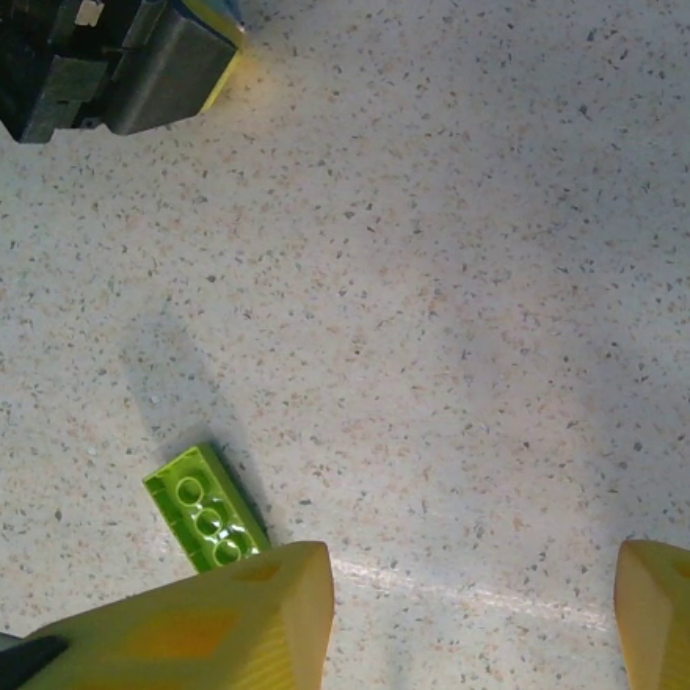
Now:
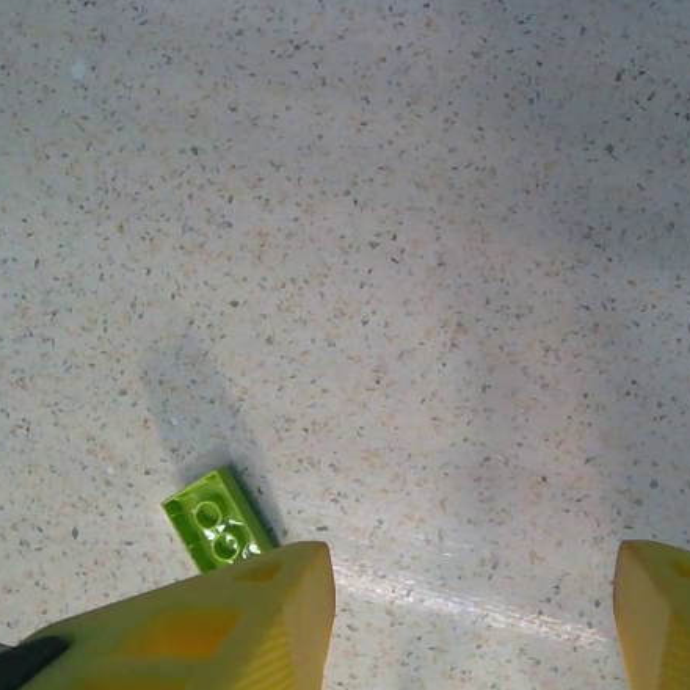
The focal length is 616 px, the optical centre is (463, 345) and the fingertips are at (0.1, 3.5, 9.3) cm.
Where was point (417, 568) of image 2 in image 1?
[402, 539]
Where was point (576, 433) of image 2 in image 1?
[557, 398]
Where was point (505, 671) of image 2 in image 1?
[493, 641]
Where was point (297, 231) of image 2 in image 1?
[272, 203]
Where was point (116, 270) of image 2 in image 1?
[92, 249]
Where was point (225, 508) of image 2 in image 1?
[207, 484]
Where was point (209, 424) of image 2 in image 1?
[189, 400]
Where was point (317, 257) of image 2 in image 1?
[293, 229]
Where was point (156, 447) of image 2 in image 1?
[137, 426]
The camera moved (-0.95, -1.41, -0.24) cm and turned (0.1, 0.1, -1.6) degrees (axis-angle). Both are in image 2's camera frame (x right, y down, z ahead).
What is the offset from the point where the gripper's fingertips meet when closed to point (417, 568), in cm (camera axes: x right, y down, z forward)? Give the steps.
Match in image 1: (402, 539)
Lens distortion: small
With the camera's turn undone = (402, 539) rotated by (-0.1, -0.1, 1.6) degrees = (395, 538)
Shift in y = 538 − 568 = -30 px
Pixels from centre = 538 − 345 = 193 px
Depth = (focal length × move down − pixels from centre × move ahead) ÷ shift = (616 × (-1.41) − 193 × (-0.24)) ÷ (-30) = (-868.56 − (-46.32)) ÷ (-30) = -822.24 ÷ (-30) = 27.4 cm
Right of the camera = (x − centre x) × depth ÷ focal length = (417 − 463) × 27.4 ÷ 616 = -2.0 cm
Down from the camera = (y − centre y) × depth ÷ focal length = (568 − 345) × 27.4 ÷ 616 = 9.9 cm
Offset = (right, down, depth) − fingertips = (-2.0, 9.9, 27.4) − (0.1, 3.5, 9.3) = (-2.1, 6.4, 18.1) cm
Between the fingers? no
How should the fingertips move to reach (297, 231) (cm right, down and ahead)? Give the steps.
Match in image 1: (272, 203)
Lens distortion: small
With the camera's turn undone = (272, 203) rotated by (-0.1, -0.1, 1.6) degrees = (275, 199)
Shift in y = 199 − 231 = -32 px
Pixels from centre = 199 − 345 = -146 px
Depth = (focal length × move down − pixels from centre × move ahead) ÷ shift = (616 × (-1.41) − (-146) × (-0.24)) ÷ (-32) = (-868.56 − 35.04) ÷ (-32) = -903.6 ÷ (-32) = 28.2 cm
Right of the camera = (x − centre x) × depth ÷ focal length = (297 − 463) × 28.2 ÷ 616 = -7.6 cm
Down from the camera = (y − centre y) × depth ÷ focal length = (231 − 345) × 28.2 ÷ 616 = -5.2 cm
Offset = (right, down, depth) − fingertips = (-7.6, -5.2, 28.2) − (0.1, 3.5, 9.3) = (-7.7, -8.7, 18.9) cm
Between the fingers? no
